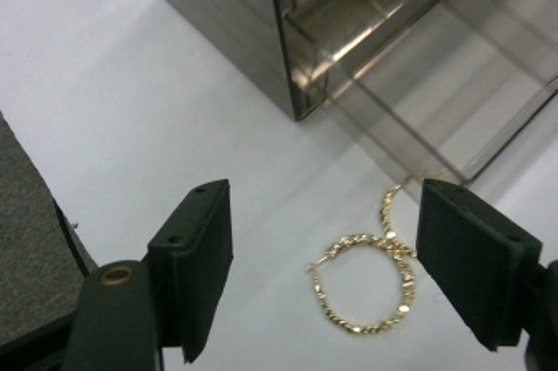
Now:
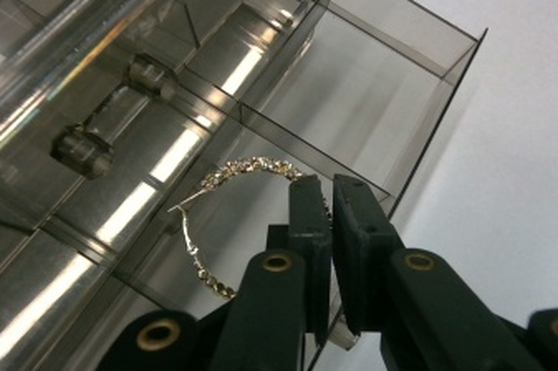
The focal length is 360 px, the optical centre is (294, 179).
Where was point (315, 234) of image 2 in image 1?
on the gripper
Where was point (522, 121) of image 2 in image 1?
out of view
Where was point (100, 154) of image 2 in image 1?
moved
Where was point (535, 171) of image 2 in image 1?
out of view
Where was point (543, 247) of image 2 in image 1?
out of view
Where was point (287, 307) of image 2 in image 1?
on the gripper
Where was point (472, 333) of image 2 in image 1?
on the gripper
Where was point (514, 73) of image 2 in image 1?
out of view
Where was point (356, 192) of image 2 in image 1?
on the gripper
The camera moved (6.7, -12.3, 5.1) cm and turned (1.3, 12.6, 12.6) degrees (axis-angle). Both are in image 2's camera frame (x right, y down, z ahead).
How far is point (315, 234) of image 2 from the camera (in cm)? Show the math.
In image 1: it moves with the camera, so can't triangulate
Depth by eye ≈ 7.9 cm
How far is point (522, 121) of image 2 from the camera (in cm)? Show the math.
In image 1: out of view, so can't triangulate
Depth by eye ≈ 19.5 cm
